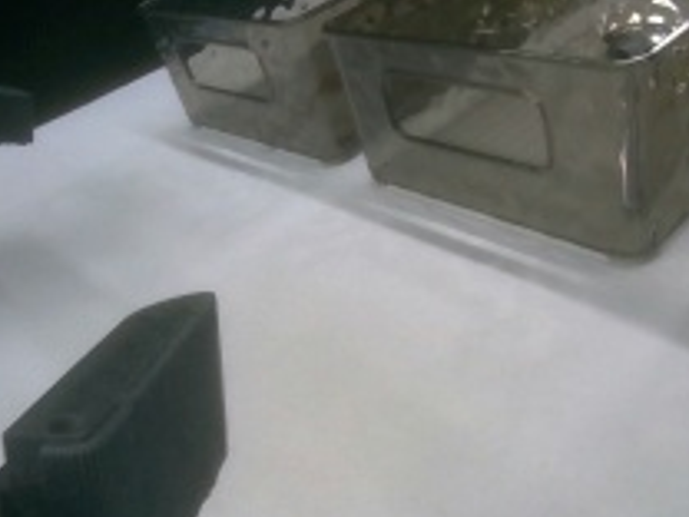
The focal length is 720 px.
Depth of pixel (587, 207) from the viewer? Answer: Roughly 9.9 inches.
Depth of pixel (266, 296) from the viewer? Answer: Roughly 11.8 inches.
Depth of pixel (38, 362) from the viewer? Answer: Roughly 12.0 inches.
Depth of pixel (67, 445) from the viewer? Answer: Roughly 2.6 inches.
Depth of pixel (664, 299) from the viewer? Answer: Roughly 9.3 inches.
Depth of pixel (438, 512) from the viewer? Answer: Roughly 7.7 inches.
